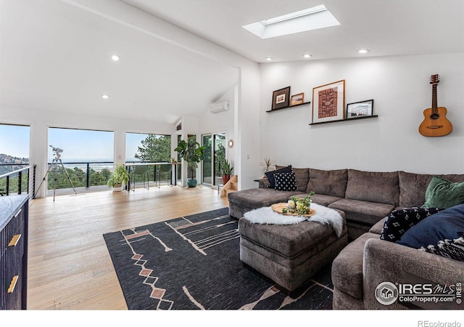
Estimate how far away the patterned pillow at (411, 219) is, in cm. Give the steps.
Opposite edges: (380, 238), (441, 209)
True size ≈ 41.7 cm
Apparent size = √((441 - 380)² + (238 - 209)²) = 68 px
Focal length ≈ 200 px
Distance from the camera = focal length × true size / apparent size = 200 × 41.7 / 68 = 122.6 cm
